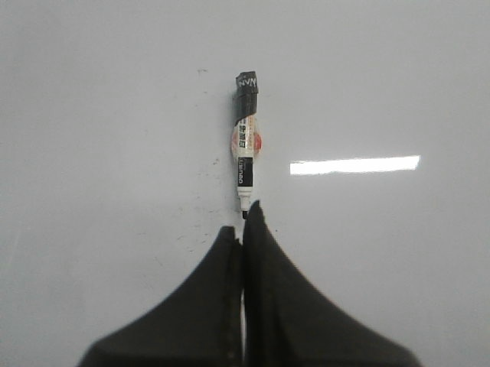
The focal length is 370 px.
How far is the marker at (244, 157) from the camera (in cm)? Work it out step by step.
Real span ≈ 12.9 cm
Edge pixels: (241, 210), (251, 71)
Apparent span = √((251 - 241)² + (210 - 71)²) = 139 px
Depth = focal length · real span / apparent span = 370 · 12.9 / 139 = 34.3 cm
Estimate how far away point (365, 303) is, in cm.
35.6
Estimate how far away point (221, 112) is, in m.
0.38
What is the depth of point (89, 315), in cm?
36.9
